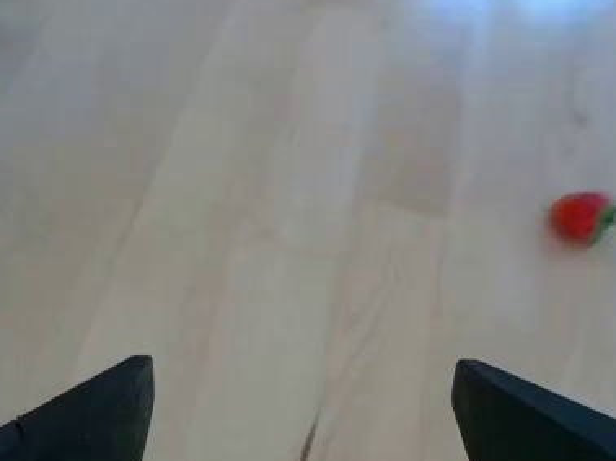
### relative position of the small red strawberry-like fruit at x=585, y=210 wrt fingertips in gripper coords
Options: 14.3 centimeters right / 0.7 centimeters up / 14.3 centimeters forward | 14.3 centimeters left / 0.7 centimeters up / 14.3 centimeters forward
14.3 centimeters right / 0.7 centimeters up / 14.3 centimeters forward

